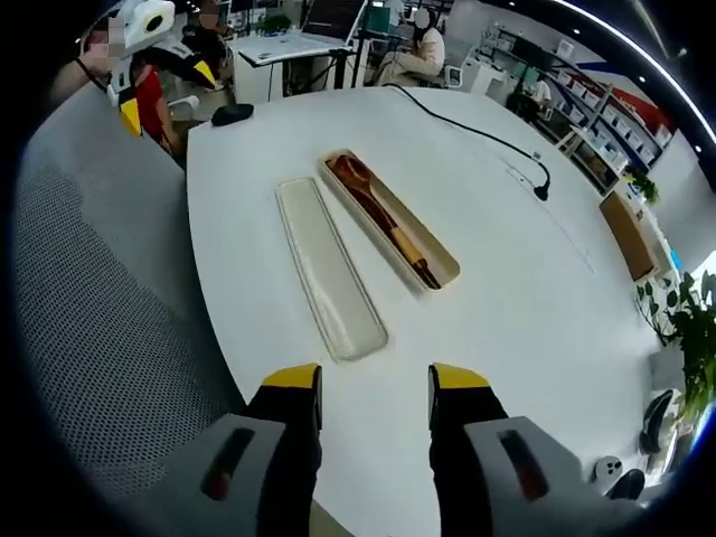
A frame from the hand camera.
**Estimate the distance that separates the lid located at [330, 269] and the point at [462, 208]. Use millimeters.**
Estimated: 216mm.

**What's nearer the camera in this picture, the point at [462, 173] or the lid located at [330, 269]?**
Pretty sure it's the lid located at [330, 269].

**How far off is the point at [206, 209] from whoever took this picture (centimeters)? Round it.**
I'd say 26cm.

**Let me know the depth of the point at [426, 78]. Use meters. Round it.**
It's roughly 1.87m from the lens.

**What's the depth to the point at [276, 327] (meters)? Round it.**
I'd say 0.20m.

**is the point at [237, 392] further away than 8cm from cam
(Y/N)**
Y

